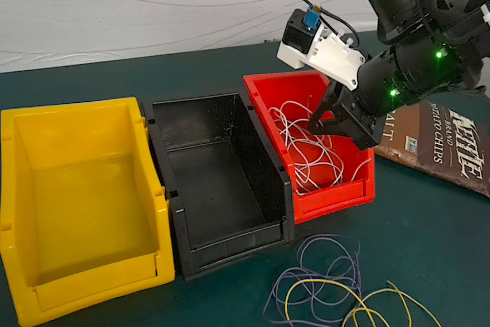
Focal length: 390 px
Measured in 3D, the distance from the yellow bin located at <85, 232> to the black bin located at <222, 172> is 6.2 in.
Of the black bin located at <222, 172> and the yellow bin located at <85, 232>, the one farther from the camera is the black bin.
Lengthwise, the yellow bin located at <85, 232> comes in at around 7.2 in.
